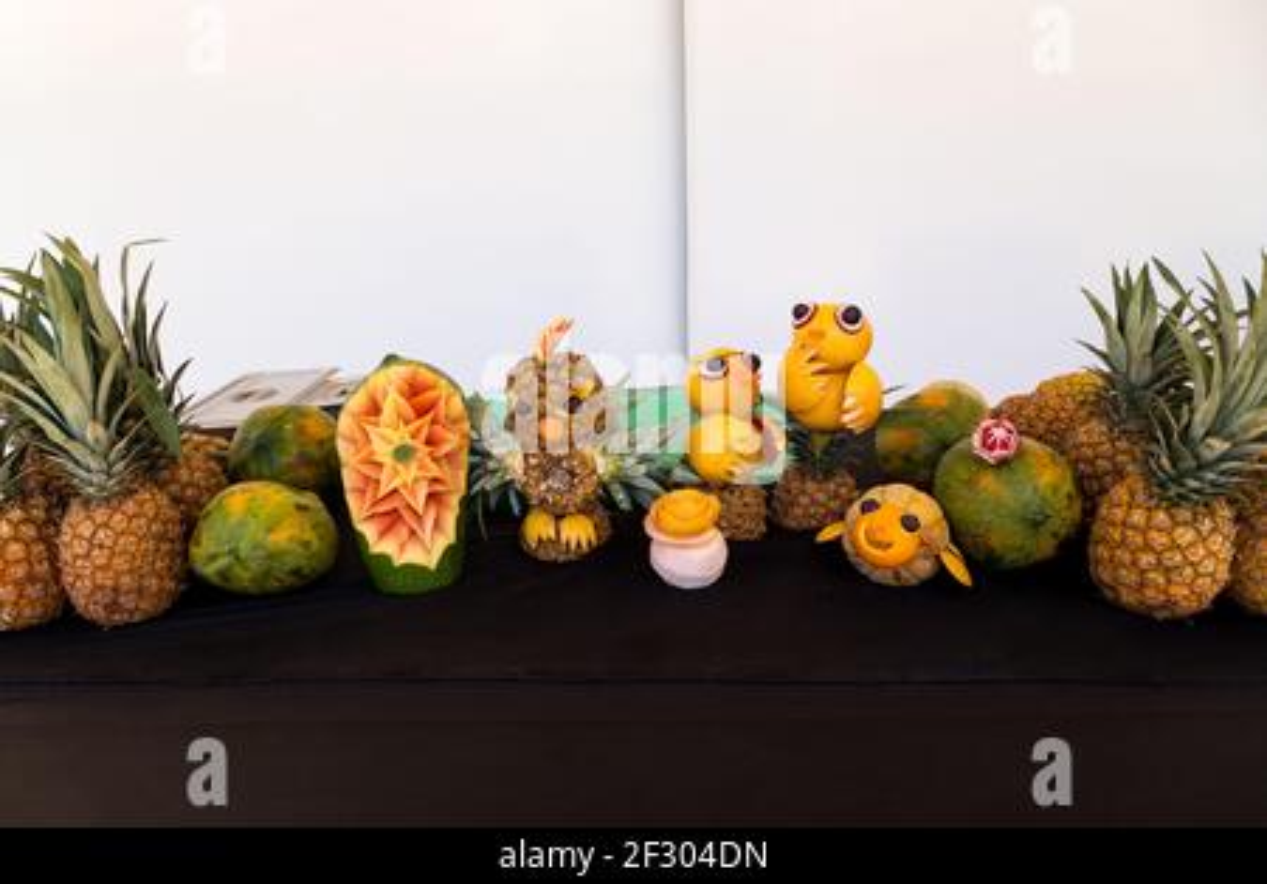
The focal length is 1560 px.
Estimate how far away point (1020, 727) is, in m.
1.378
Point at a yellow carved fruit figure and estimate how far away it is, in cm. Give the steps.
Location: (896, 536)
Opposite edges: (837, 522), (967, 567)
Size in the image = sqrt((967 - 837)^2 + (567 - 522)^2) = 138 px
Actual size: about 13.4 cm
Depth = focal length * actual size / size in the image = 1560 * 13.4 / 138 = 151.5 cm
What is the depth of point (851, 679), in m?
1.388
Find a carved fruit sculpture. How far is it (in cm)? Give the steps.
Location: (406, 474)
Opposite edges: (398, 358), (412, 592)
Size in the image = sqrt((412 - 398)^2 + (592 - 358)^2) = 234 px
Actual size: about 23.0 cm
Depth = focal length * actual size / size in the image = 1560 * 23.0 / 234 = 153.3 cm
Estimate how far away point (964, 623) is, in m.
1.465
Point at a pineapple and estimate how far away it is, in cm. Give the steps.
Location: (195, 446)
Opposite edges: (125, 249), (201, 513)
Size in the image = sqrt((201 - 125)^2 + (513 - 249)^2) = 275 px
Actual size: about 28.1 cm
Depth = focal length * actual size / size in the image = 1560 * 28.1 / 275 = 159.4 cm
